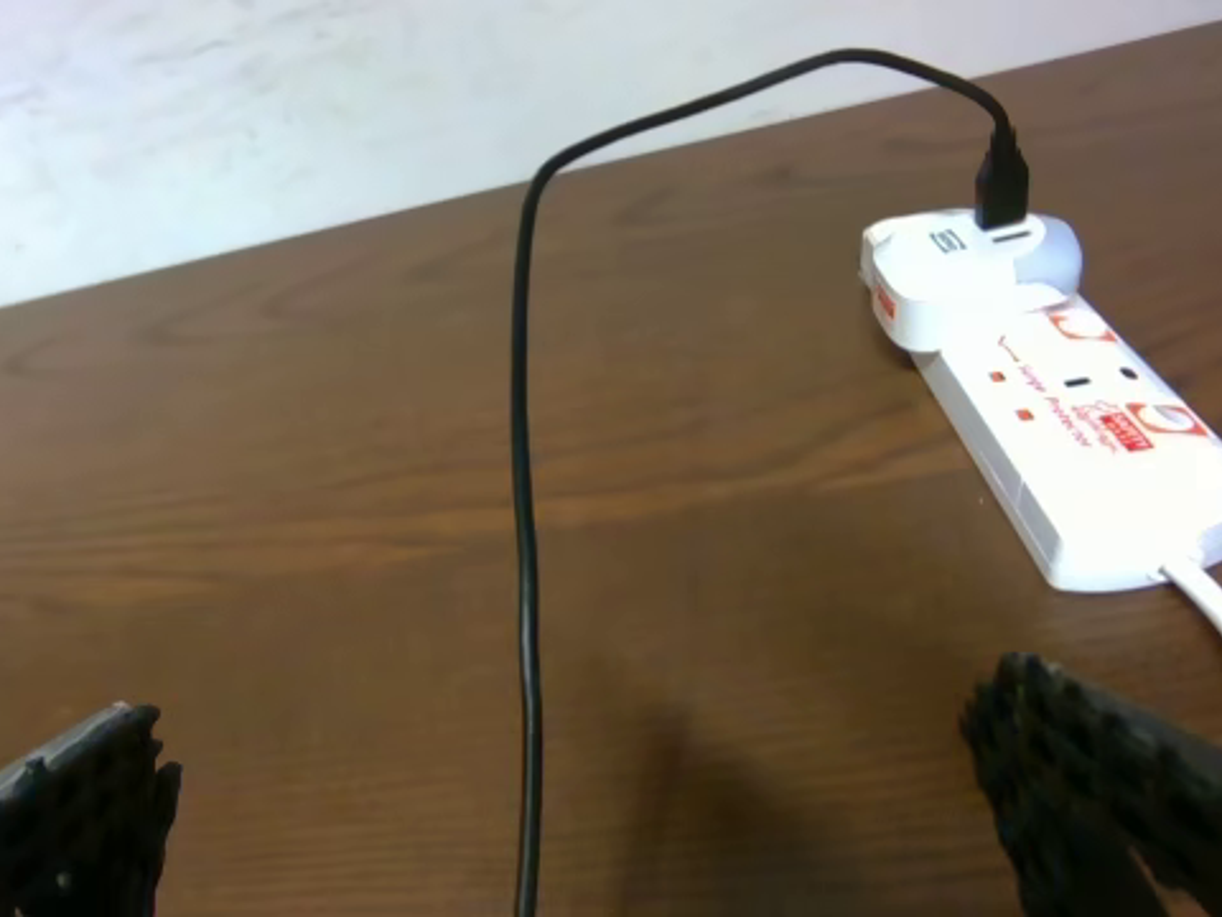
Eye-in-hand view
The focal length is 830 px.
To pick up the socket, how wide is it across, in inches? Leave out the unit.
2.8
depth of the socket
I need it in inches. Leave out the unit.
10.8
